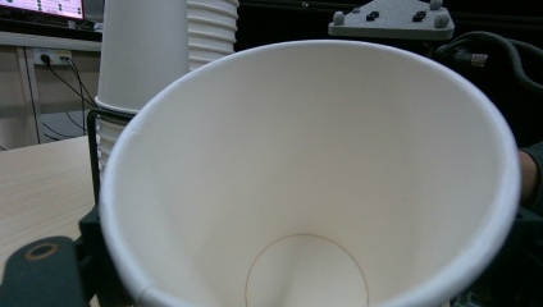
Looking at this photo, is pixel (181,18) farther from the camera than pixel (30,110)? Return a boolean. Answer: false
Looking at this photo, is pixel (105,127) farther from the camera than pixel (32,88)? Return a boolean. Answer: false
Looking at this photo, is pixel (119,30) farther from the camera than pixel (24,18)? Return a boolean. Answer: false
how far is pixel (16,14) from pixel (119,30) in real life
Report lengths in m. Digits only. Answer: 1.75
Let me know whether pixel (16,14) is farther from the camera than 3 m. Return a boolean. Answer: false
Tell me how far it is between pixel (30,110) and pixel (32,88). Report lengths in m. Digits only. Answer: 0.11
